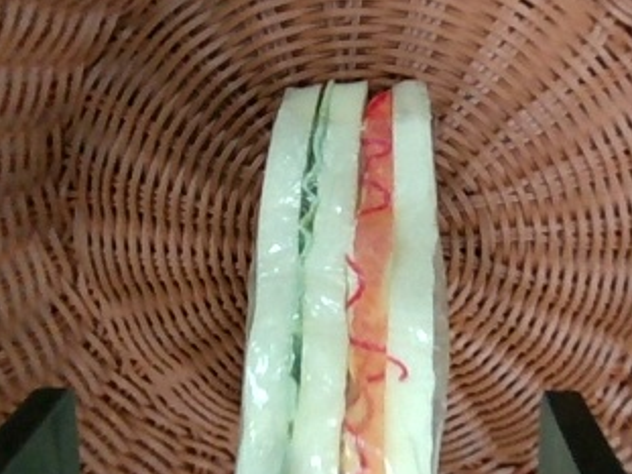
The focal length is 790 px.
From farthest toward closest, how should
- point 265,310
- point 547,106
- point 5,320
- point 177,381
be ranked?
1. point 177,381
2. point 5,320
3. point 547,106
4. point 265,310

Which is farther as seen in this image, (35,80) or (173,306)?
(173,306)

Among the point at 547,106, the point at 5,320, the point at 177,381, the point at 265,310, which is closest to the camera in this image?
the point at 265,310

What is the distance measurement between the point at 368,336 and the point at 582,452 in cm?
9.2

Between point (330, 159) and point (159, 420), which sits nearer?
point (330, 159)

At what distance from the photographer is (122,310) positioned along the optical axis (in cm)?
30.0

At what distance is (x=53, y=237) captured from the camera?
11.42 inches

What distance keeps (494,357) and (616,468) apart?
0.570 feet

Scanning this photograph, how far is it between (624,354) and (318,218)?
13.5 cm

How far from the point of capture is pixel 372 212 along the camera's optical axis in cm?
22.2

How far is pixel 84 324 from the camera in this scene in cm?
30.3

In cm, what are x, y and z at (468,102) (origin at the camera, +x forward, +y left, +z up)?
(25.5, -5.1, 4.4)

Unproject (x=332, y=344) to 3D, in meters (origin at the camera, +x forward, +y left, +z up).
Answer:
(0.213, -0.005, -0.028)

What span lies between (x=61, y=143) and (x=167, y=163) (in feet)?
0.123

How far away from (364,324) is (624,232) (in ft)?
0.361

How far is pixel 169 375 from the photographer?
0.308 m

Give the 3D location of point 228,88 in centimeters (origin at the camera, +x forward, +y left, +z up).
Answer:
(26.3, 2.9, 5.0)

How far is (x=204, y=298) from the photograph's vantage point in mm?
293

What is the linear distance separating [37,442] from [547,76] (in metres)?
0.185

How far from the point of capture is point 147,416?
0.313 meters

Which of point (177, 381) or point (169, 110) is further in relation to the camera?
point (177, 381)

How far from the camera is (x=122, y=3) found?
251 millimetres

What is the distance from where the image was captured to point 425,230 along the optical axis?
22.0 centimetres
